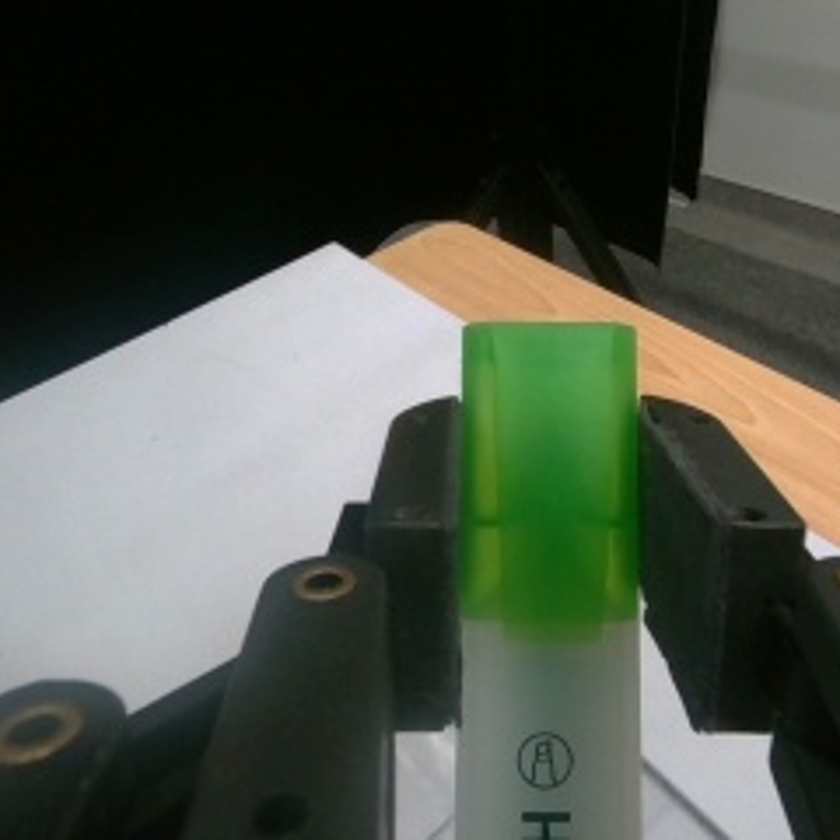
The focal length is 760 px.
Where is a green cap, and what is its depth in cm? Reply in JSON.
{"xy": [547, 523], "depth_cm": 8.3}
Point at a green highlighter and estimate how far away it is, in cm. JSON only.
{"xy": [547, 572], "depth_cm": 8.2}
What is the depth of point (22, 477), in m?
0.36
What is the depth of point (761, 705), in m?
0.07
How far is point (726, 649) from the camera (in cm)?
7.0
